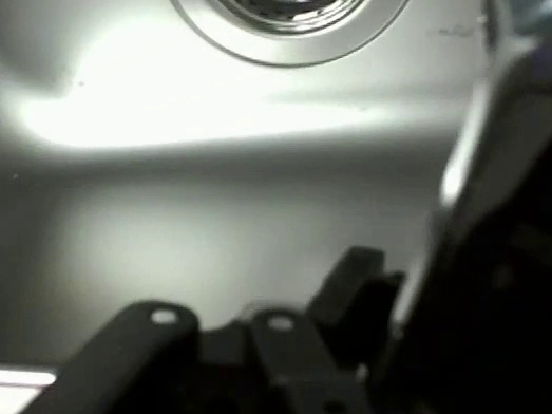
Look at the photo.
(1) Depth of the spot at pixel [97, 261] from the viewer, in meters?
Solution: Roughly 0.361 meters from the viewpoint.
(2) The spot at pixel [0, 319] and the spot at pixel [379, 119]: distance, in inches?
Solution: 8.5 inches
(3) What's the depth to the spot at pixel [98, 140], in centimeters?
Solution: Its depth is about 41.9 centimeters.
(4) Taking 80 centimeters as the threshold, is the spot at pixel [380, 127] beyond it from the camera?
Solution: no
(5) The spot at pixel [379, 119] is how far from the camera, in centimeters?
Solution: I'd estimate 41.4 centimeters.
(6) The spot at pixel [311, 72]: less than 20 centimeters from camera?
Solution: no
